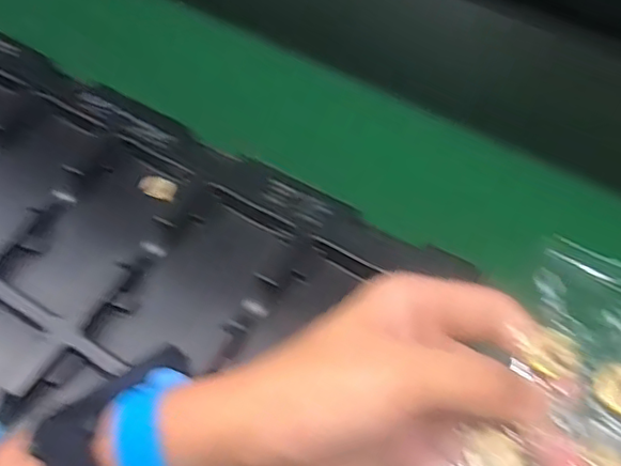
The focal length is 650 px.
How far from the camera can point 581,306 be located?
274mm

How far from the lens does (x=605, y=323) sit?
269 mm

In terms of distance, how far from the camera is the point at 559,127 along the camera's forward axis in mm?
1073

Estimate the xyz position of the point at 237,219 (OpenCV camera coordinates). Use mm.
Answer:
(-49, -6, 428)

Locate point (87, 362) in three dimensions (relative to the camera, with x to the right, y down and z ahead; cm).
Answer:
(-13.3, 7.9, 37.2)

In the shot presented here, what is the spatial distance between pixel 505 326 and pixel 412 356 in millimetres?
59

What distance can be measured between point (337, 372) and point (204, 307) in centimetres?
17.8

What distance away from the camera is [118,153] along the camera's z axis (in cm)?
46.8

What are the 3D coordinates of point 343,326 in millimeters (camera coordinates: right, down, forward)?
(13, 39, 257)

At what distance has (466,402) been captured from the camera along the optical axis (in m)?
0.237

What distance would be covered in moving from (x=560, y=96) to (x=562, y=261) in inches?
32.67

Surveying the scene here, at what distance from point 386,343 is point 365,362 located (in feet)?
0.037

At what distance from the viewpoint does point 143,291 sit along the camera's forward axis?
1.326 feet

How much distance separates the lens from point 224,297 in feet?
1.330

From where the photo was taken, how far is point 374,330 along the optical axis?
25.0 cm

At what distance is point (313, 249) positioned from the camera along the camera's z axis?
1.376 feet
